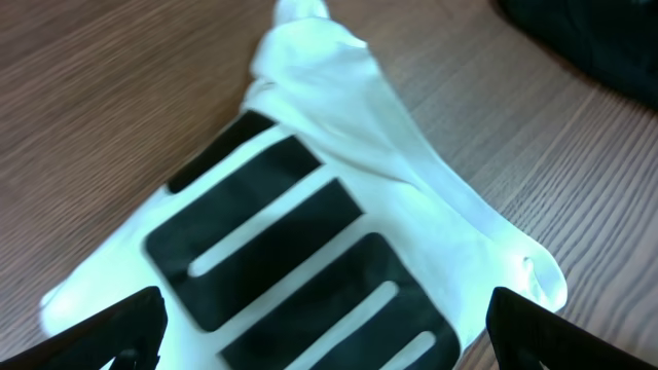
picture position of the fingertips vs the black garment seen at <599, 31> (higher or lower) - lower
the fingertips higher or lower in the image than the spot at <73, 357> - higher
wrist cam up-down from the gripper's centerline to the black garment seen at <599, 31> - up: 7cm
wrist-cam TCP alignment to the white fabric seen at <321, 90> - left: 0cm / up: 4cm
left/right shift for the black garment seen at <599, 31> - right: 23cm
